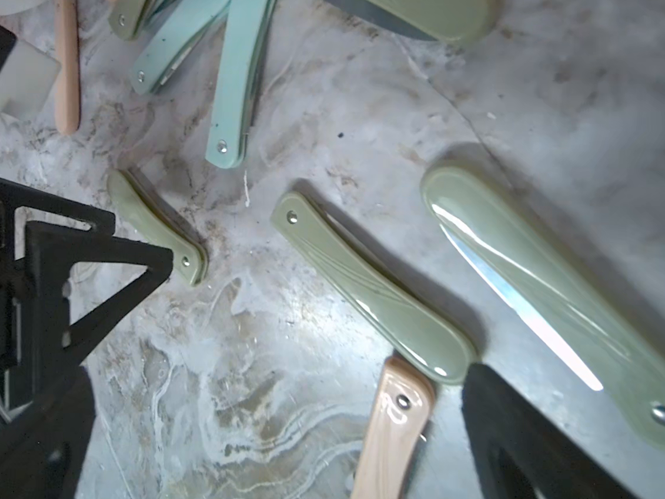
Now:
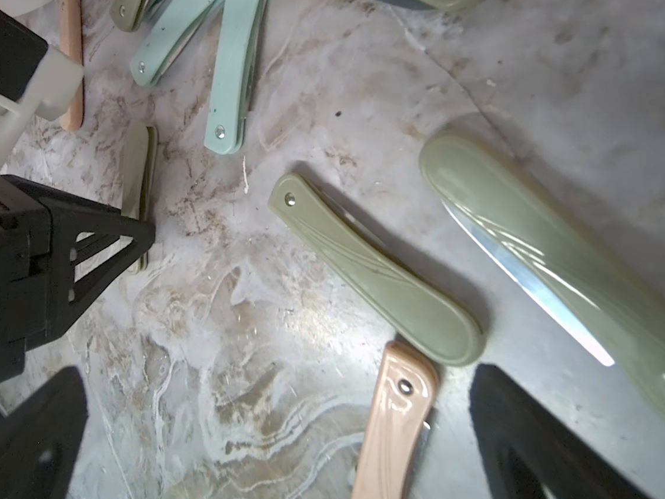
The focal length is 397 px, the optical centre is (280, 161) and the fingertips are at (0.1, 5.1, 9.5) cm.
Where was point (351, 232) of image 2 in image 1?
[352, 252]
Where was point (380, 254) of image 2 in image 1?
[380, 275]
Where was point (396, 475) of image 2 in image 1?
[393, 482]
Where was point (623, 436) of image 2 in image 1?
[607, 453]
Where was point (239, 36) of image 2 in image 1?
[242, 52]
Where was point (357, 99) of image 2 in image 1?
[360, 122]
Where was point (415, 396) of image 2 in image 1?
[412, 410]
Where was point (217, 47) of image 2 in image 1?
[219, 61]
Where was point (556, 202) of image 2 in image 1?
[551, 234]
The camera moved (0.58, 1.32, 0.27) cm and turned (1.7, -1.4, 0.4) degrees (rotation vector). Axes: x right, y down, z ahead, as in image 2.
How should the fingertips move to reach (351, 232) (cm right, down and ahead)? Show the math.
In image 1: (352, 252)
Lens distortion: small
Corrected for the turn = (352, 252) rotated by (-1.7, 1.4, -0.4) degrees = (363, 264)
Shift in y = 264 - 232 = 32 px
Pixels from centre = 264 - 161 = 103 px
Depth = (focal length * move down - pixels from centre * move ahead) / shift = (397 * 1.32 - 103 * 0.27) / 32 = (524.04 - 27.81) / 32 = 496.23 / 32 = 15.5 cm
Right of the camera ≈ 2.8 cm
Down from the camera ≈ 2.6 cm
Offset = (right, down, depth) - fingertips = (2.8, 2.6, 15.5) - (0.1, 5.1, 9.5) = (2.7, -2.5, 6.0) cm
Would the fingertips close on that exact spot? no
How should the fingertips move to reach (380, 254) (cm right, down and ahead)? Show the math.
In image 1: (380, 275)
Lens distortion: small
Corrected for the turn = (380, 275) rotated by (-1.7, 1.4, -0.4) degrees = (392, 288)
Shift in y = 288 - 254 = 34 px
Pixels from centre = 288 - 161 = 127 px
Depth = (focal length * move down - pixels from centre * move ahead) / shift = (397 * 1.32 - 127 * 0.27) / 34 = (524.04 - 34.29) / 34 = 489.75 / 34 = 14.4 cm
Right of the camera ≈ 3.6 cm
Down from the camera ≈ 3.2 cm
Offset = (right, down, depth) - fingertips = (3.6, 3.2, 14.4) - (0.1, 5.1, 9.5) = (3.5, -1.9, 4.9) cm
Would the fingertips close on that exact spot? no
